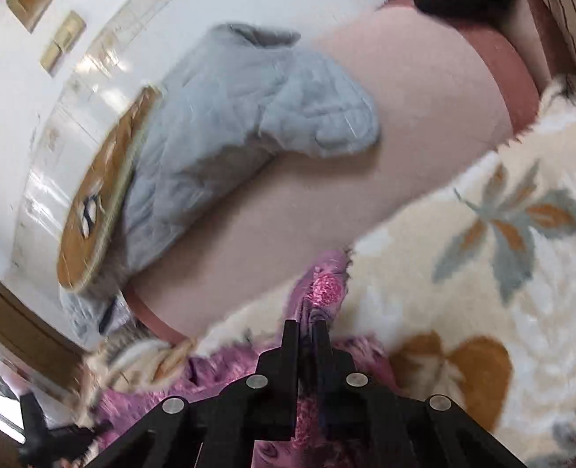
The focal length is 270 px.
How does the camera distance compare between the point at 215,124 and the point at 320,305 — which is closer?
the point at 320,305

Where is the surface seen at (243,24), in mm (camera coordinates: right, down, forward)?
(-71, -321, 322)

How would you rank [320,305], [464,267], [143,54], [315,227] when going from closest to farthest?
1. [320,305]
2. [464,267]
3. [315,227]
4. [143,54]

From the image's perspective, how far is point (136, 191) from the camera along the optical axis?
25.8cm

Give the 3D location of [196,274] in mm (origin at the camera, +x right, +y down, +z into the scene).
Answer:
(-130, 56, 368)

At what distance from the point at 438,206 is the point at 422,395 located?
186 mm

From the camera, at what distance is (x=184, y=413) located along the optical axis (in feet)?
0.201

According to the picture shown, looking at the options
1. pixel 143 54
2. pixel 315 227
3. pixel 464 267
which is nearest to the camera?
pixel 464 267

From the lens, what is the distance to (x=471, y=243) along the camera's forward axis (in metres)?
0.194

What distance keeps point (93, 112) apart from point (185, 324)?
0.551 m

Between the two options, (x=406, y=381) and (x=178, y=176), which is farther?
(x=178, y=176)

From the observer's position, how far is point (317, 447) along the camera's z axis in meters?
0.094

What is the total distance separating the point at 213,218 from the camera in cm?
32.7

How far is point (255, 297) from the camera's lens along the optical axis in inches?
14.71

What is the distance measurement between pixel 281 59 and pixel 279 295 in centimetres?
27.0

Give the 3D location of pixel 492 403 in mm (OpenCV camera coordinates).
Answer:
(123, 100, 105)

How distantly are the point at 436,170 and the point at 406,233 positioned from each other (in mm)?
93

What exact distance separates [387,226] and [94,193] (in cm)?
33.8

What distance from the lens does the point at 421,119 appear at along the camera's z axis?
0.849ft

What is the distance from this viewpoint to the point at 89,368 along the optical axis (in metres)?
0.515

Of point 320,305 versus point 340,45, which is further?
point 340,45

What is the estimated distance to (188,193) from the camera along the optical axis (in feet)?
0.882

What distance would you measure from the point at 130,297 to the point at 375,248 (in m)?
0.405
